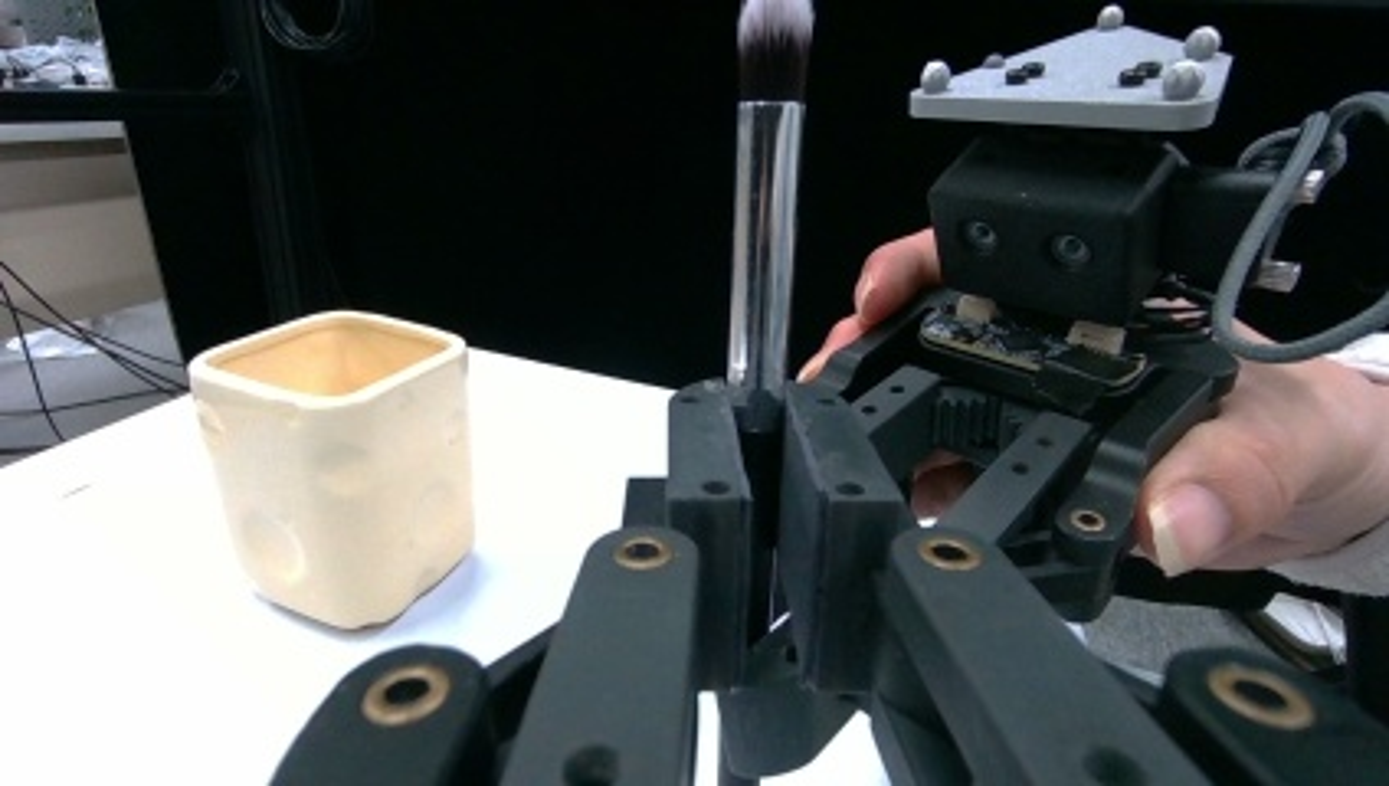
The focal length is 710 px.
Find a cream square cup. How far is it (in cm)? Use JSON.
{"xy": [348, 509], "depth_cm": 26.7}
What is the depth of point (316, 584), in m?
0.286
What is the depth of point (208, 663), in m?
0.279
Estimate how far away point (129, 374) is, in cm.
150.2
